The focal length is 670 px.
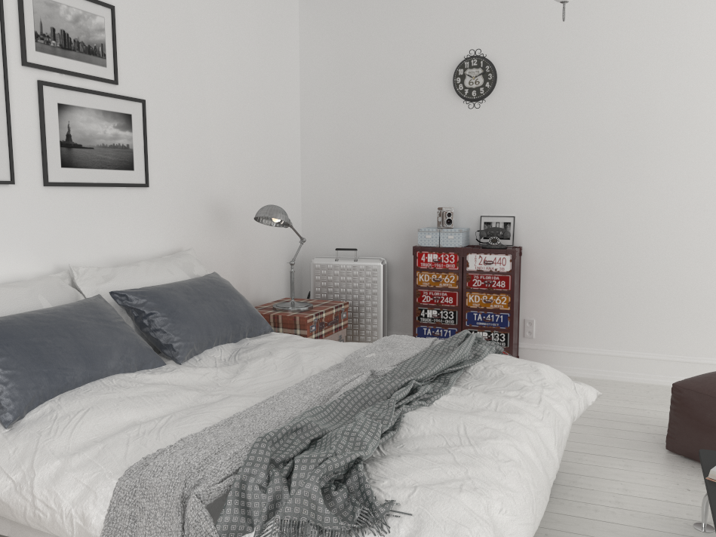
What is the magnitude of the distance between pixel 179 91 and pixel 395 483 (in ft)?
9.90

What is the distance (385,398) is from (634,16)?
3404 mm

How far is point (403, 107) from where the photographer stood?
5143mm

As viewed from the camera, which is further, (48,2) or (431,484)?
(48,2)

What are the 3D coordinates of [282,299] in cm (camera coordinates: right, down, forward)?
(-55, 23, 487)

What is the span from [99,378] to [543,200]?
3333 mm

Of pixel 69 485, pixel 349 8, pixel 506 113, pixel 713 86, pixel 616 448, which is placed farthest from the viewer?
pixel 349 8

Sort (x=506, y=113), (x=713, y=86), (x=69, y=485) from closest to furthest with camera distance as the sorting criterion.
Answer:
(x=69, y=485) → (x=713, y=86) → (x=506, y=113)

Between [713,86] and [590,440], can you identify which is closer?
[590,440]

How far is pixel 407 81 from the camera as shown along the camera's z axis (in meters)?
5.10

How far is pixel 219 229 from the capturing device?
4515 millimetres

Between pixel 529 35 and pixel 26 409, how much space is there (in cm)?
398

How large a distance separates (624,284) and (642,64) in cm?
149

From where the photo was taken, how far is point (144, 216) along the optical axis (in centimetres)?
383

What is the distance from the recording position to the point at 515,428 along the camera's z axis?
2348mm

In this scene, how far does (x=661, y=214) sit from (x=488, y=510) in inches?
132

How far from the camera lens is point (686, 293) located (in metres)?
4.50

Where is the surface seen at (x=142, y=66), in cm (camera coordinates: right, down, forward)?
(-120, -113, 376)

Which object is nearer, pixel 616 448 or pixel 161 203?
pixel 616 448

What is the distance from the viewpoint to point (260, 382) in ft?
9.51

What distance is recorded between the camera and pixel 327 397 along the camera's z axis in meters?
2.51

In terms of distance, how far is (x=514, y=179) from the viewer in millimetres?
4869

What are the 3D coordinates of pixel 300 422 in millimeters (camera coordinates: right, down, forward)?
(-176, 474, 2052)
